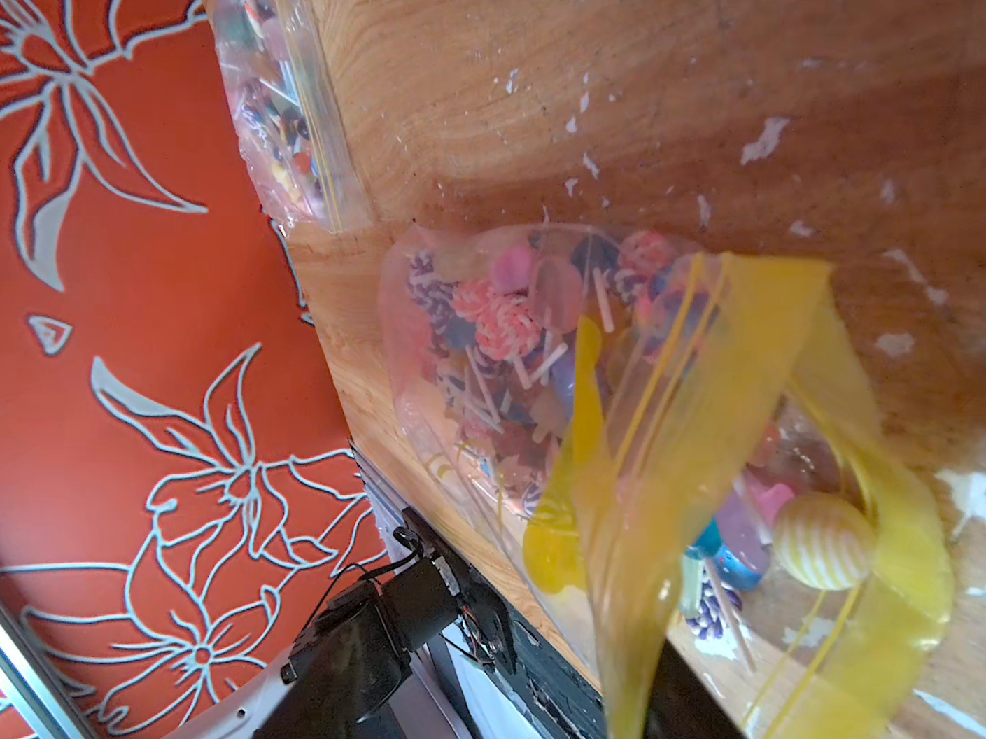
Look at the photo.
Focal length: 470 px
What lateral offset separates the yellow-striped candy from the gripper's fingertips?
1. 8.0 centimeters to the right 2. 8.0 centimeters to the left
1
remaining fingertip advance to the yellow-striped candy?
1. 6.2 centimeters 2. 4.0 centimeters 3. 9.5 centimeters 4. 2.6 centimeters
4
